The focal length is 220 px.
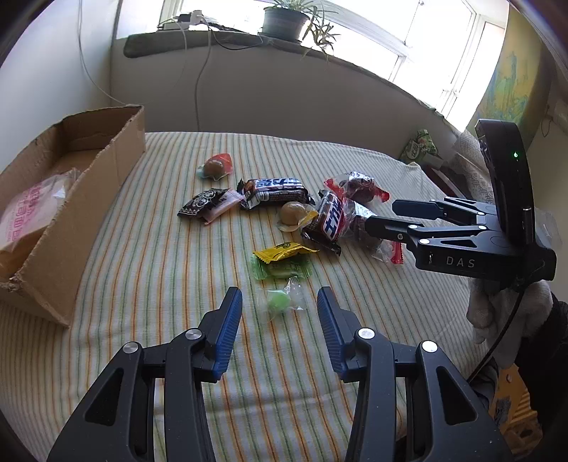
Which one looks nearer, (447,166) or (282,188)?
(282,188)

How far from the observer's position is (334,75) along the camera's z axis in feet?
1.800

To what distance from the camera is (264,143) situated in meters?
0.316

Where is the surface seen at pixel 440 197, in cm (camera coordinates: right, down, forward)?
(34.2, -8.1, 36.8)

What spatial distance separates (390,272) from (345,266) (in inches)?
2.10

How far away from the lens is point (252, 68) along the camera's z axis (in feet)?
1.591

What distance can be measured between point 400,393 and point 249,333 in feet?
0.421

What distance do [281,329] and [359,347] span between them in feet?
0.256

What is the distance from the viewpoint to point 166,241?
165 millimetres

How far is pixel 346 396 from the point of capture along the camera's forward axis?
115 millimetres

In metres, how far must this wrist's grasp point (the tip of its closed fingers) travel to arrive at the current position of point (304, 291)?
0.042

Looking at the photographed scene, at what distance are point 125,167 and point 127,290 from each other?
0.456 ft

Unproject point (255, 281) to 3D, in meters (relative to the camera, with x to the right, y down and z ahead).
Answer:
(-0.018, 0.034, 0.161)

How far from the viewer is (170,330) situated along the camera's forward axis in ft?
0.389

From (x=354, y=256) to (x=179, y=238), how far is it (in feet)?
0.536

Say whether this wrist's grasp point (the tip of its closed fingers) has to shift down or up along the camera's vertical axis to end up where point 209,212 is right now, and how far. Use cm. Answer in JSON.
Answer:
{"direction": "up", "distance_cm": 5.6}

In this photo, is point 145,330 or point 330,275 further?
point 330,275

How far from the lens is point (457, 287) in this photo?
0.211m

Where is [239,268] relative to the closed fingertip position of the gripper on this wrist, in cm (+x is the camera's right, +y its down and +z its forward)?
(-3.1, -0.9, 3.6)

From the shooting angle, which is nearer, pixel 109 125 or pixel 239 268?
pixel 239 268

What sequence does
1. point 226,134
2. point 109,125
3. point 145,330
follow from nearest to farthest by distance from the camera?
1. point 145,330
2. point 109,125
3. point 226,134

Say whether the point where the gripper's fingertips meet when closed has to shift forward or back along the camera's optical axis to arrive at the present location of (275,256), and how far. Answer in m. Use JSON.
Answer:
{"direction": "forward", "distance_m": 0.036}

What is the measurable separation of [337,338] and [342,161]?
0.323 metres

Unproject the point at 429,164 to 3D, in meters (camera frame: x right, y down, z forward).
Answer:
(0.680, -0.323, 0.783)

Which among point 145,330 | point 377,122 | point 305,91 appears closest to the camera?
point 145,330

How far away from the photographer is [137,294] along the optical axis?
0.126 metres

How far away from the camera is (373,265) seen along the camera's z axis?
20.4cm
